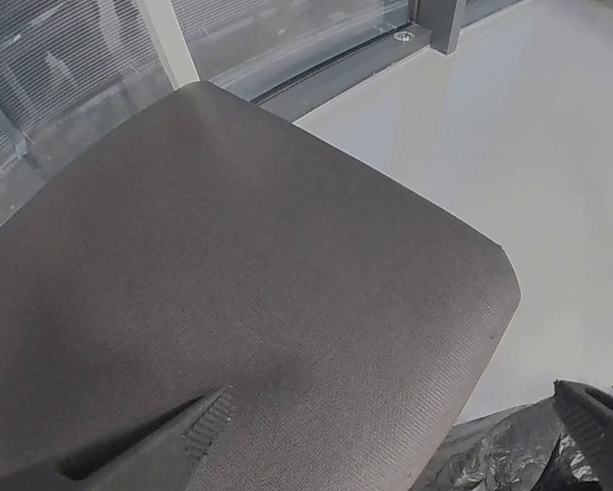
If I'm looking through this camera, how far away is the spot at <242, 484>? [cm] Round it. The spot at <242, 484> sits about 16 cm away.
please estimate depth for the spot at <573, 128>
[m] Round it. I'd say 0.82 m.
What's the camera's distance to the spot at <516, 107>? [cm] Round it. Approximately 88 cm.
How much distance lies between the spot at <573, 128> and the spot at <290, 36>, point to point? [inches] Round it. That's roughly 34 in.
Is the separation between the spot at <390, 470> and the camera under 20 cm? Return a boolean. true
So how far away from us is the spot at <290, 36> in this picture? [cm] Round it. I'd say 84 cm.
